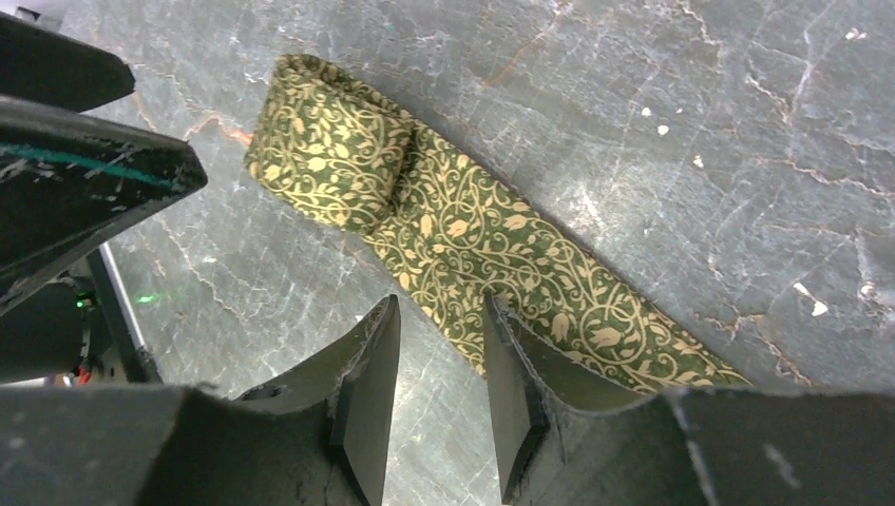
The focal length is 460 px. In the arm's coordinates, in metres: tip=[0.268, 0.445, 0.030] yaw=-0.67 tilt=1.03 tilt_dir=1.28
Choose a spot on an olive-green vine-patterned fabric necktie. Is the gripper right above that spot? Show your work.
Olive-green vine-patterned fabric necktie: pixel (346, 157)
Spot straight below the gripper: (458, 303)
Offset right in the image ≈ -0.025 m
Offset up in the image ≈ 0.048 m
Image right, in the arm's axes = (cos(yaw), sin(yaw)) = (cos(-0.67), sin(-0.67)) = (0.784, -0.621)
Image up, in the arm's axes = (-sin(yaw), cos(yaw)) = (0.621, 0.784)
Move = offset right * image right + offset up * image up = -0.025 * (0.784, -0.621) + 0.048 * (0.621, 0.784) = (0.010, 0.053) m
New position = tip + move = (0.268, 0.445) + (0.010, 0.053) = (0.278, 0.498) m
Distance to move = sqrt(0.010^2 + 0.053^2) = 0.054 m
Lined up (within 0.02 m)? 0.054 >= 0.02, so no
